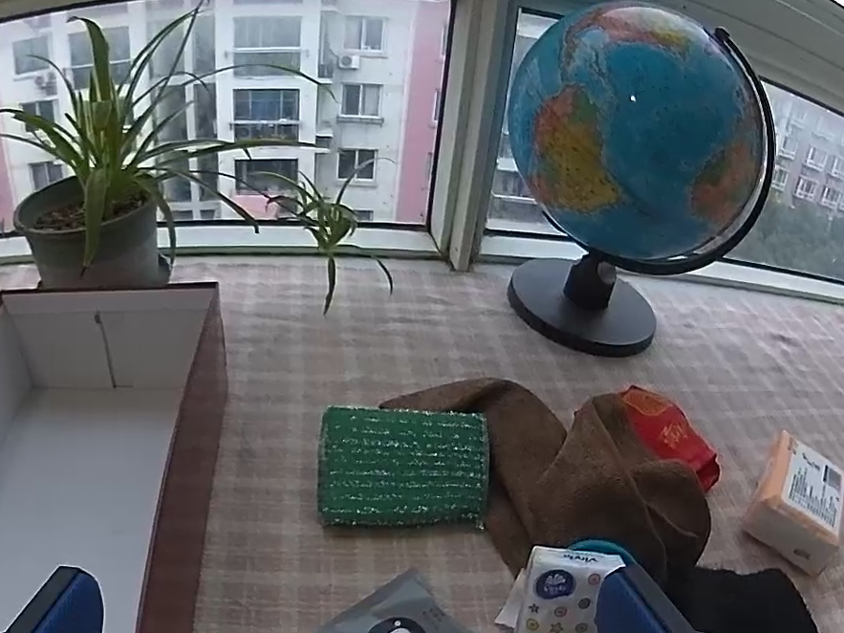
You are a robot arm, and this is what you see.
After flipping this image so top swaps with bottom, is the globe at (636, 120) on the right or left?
right
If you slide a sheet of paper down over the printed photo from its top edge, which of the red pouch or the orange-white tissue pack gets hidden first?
the red pouch
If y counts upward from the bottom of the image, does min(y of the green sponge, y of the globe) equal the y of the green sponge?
yes
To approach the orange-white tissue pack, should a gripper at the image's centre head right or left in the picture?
right
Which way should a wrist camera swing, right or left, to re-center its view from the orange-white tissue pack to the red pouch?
left
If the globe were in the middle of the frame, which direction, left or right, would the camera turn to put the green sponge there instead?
left
